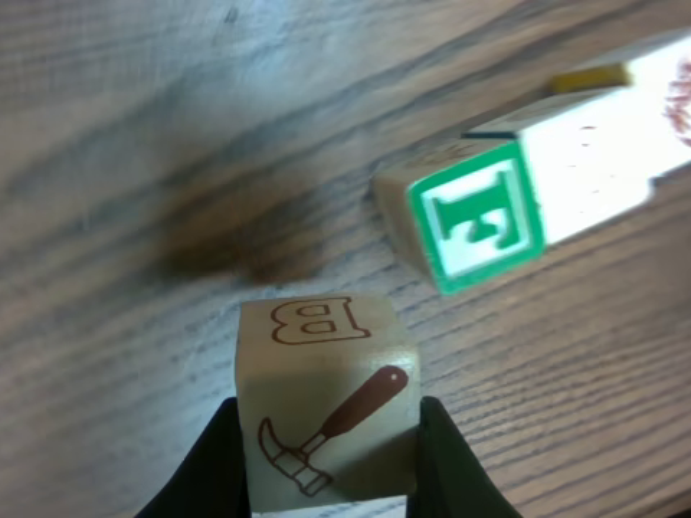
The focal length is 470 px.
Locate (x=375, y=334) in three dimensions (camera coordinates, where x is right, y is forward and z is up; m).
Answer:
(0.005, 0.082, -0.013)

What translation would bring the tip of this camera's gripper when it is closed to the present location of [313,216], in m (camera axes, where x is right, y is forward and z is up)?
(-0.004, 0.038, 0.046)

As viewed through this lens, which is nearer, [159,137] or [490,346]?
[159,137]

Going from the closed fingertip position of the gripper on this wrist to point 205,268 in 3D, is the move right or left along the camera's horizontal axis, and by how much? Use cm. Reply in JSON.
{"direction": "left", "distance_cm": 3.4}

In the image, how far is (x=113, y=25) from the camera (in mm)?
111

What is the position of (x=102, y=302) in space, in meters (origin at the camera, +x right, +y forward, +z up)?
(-0.067, 0.126, -0.012)

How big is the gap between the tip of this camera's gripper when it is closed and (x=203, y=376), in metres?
0.056

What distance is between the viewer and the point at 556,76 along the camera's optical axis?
137 millimetres

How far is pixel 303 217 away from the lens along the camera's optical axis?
0.133 metres

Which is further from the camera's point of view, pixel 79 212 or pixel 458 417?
pixel 458 417

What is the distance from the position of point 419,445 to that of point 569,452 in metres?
0.125

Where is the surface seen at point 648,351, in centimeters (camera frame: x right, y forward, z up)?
(10.9, 17.2, -3.3)

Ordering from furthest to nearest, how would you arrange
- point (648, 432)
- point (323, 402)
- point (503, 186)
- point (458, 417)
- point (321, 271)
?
point (648, 432) → point (458, 417) → point (321, 271) → point (503, 186) → point (323, 402)

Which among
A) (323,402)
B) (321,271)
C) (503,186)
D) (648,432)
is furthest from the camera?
(648,432)

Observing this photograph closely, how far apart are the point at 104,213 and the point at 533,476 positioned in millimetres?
171

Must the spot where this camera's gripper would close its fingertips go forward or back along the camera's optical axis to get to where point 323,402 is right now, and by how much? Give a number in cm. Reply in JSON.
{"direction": "back", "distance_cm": 1.9}

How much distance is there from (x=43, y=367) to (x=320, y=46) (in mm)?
117

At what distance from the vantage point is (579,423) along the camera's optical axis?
0.568ft

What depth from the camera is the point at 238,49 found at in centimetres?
11.9

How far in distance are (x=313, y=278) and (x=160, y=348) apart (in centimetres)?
4.9

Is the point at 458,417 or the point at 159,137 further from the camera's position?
the point at 458,417

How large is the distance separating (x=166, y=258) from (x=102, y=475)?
71mm

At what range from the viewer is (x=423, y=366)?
15.3 cm

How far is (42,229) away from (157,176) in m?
0.033

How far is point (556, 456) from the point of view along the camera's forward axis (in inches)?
6.87

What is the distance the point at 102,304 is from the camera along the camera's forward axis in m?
0.126

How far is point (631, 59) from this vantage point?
0.372 feet
